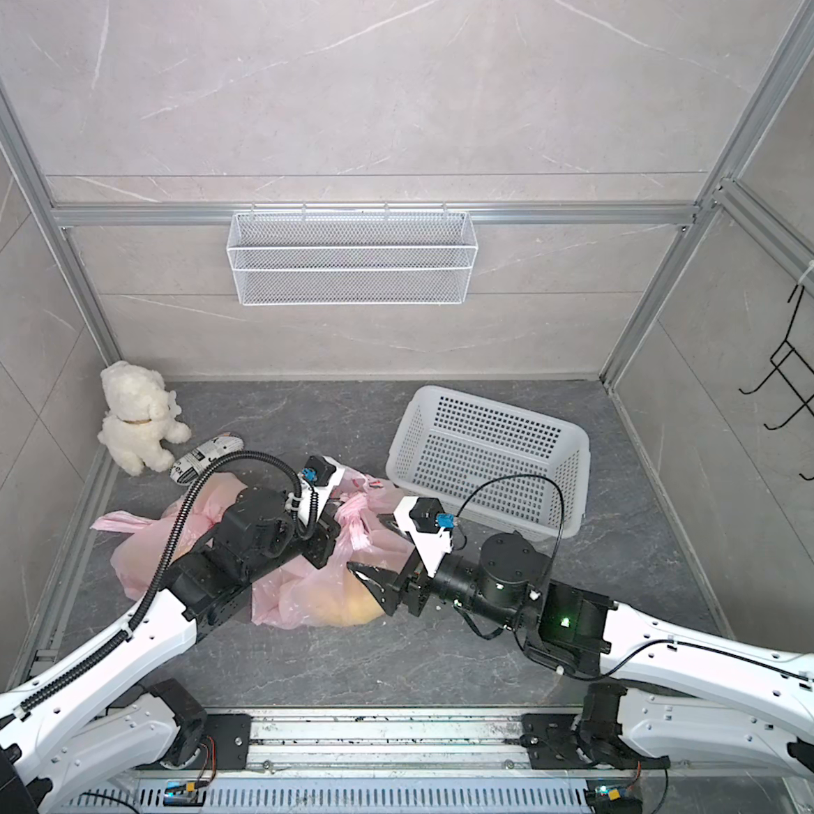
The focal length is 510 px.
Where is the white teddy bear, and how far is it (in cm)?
(139, 427), 99.7 cm
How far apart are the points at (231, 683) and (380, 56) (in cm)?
98.9
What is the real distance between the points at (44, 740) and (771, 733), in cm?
67.1
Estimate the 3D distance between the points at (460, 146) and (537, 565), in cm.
70.0
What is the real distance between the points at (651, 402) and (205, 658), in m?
1.05
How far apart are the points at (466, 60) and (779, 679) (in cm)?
85.2
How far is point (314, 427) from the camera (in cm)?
114.5
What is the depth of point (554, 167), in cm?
88.7
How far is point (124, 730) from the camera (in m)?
0.57
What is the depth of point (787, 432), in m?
0.79
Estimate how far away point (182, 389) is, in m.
1.23
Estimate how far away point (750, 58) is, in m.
0.77
